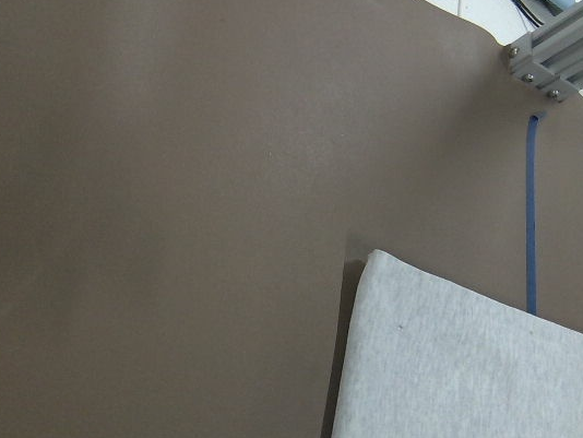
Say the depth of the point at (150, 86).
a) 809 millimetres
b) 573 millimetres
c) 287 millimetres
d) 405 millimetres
c
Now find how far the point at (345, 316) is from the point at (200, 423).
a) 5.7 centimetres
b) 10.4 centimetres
b
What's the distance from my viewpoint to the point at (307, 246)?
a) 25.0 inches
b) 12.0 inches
b
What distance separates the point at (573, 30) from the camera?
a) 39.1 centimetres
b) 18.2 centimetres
a
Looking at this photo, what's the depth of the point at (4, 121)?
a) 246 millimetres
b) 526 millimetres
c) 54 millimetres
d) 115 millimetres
a
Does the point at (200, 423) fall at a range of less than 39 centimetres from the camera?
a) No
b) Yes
b
